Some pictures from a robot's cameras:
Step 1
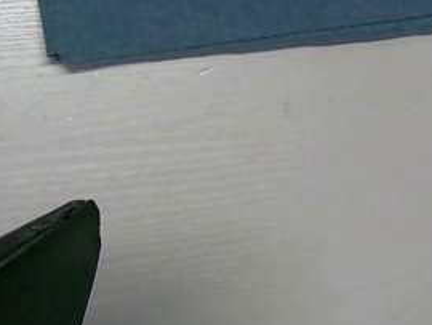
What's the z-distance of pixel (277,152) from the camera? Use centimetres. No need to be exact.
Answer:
34 cm
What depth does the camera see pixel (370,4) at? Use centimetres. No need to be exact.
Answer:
34 cm
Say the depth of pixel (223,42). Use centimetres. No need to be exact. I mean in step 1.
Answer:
32 cm
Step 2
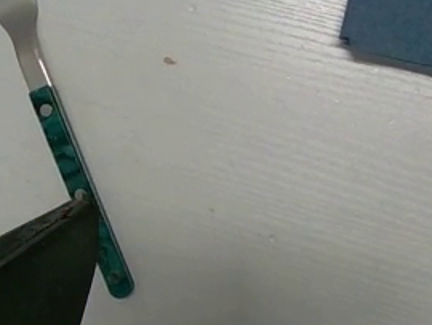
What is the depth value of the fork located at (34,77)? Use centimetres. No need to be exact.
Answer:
34 cm
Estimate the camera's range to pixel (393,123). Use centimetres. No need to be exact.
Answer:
31 cm
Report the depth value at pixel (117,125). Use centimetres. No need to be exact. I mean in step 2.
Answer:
34 cm
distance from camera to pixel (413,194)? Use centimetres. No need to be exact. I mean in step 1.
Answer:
36 cm
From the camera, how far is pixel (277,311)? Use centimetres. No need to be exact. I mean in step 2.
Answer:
33 cm
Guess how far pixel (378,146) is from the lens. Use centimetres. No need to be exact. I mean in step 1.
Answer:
35 cm
